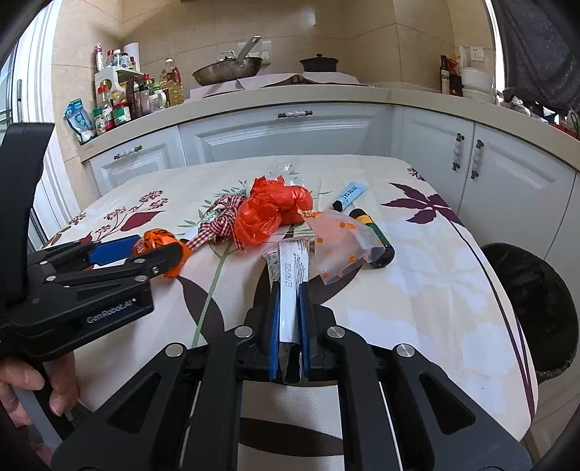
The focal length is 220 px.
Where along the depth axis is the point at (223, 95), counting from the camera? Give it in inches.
23 in
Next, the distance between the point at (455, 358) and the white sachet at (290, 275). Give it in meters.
0.12 m
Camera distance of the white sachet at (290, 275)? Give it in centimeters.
13 cm
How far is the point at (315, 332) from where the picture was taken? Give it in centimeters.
8 cm
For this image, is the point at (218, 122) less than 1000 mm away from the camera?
yes
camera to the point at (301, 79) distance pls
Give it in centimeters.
67 cm
